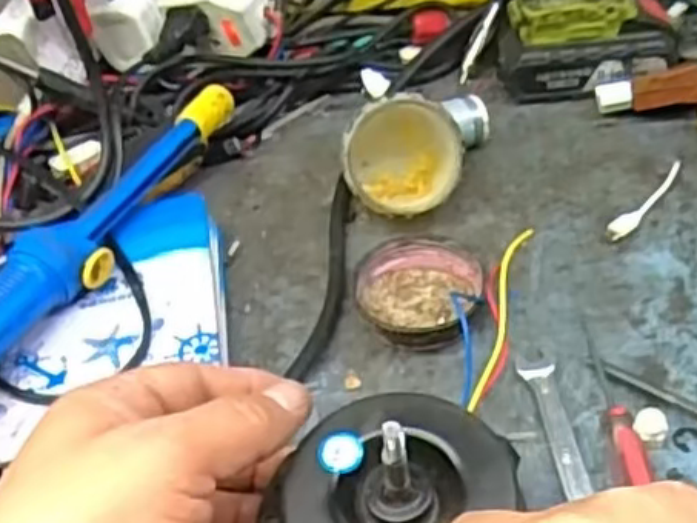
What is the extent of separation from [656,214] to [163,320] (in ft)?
0.84

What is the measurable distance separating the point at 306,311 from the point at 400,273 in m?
0.05

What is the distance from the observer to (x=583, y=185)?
0.51 meters

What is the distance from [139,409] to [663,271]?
10.58 inches

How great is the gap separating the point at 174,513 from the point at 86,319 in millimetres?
189

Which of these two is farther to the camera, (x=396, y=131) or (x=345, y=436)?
(x=396, y=131)

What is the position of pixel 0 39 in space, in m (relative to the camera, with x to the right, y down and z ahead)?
(-0.195, -0.125, 0.543)

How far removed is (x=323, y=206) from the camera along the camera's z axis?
0.52m

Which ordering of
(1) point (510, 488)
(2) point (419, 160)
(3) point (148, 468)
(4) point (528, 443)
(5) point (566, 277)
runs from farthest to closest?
1. (2) point (419, 160)
2. (5) point (566, 277)
3. (4) point (528, 443)
4. (1) point (510, 488)
5. (3) point (148, 468)

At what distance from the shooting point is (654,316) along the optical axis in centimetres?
43.8

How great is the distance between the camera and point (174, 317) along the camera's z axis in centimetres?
43.0

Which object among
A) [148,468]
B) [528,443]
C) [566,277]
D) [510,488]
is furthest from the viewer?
[566,277]

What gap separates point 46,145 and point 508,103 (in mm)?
278

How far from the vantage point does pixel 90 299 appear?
0.45 meters

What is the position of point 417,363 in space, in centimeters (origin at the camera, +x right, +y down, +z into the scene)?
(3.2, 4.7, 43.4)

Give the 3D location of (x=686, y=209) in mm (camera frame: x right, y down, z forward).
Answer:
(177, -27, 490)

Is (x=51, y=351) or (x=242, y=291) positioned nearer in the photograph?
(x=51, y=351)

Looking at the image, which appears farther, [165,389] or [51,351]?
[51,351]

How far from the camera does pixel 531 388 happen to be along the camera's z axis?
413 mm

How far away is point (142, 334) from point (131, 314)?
17mm

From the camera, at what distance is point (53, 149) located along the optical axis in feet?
1.86

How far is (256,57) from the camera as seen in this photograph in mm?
577

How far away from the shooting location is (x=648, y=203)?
494 millimetres
